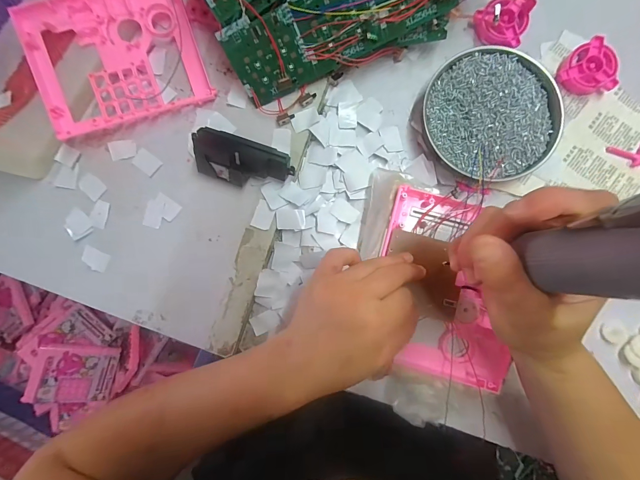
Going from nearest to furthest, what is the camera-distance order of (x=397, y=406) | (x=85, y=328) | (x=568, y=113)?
(x=397, y=406) < (x=568, y=113) < (x=85, y=328)

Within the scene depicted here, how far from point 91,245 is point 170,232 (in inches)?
3.50

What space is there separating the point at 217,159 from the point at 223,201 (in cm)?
4.6

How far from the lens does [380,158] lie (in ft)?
1.102

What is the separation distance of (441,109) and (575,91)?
0.461 ft

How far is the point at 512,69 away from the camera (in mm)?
318

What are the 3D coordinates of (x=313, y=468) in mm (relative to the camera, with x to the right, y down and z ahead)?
(-8, 249, 343)

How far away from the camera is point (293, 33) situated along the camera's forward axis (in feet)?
0.971

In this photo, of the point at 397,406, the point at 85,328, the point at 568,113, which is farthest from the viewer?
the point at 85,328

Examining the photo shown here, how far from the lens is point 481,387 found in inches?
11.09

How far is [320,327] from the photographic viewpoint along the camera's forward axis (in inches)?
9.39

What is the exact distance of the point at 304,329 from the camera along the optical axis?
9.77 inches

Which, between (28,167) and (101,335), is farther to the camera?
(101,335)

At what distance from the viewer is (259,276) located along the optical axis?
0.326 metres

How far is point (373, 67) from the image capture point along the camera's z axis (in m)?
0.344

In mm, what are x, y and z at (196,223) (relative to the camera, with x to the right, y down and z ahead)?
(-131, -17, 333)

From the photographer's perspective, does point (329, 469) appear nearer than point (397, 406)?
No

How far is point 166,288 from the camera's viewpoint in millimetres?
333

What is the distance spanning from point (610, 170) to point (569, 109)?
0.249 ft

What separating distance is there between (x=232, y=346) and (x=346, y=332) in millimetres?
151

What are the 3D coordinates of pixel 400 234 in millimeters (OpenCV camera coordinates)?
(77, -6, 301)

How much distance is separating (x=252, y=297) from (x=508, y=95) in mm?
332

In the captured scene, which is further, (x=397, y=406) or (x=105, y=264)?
(x=105, y=264)
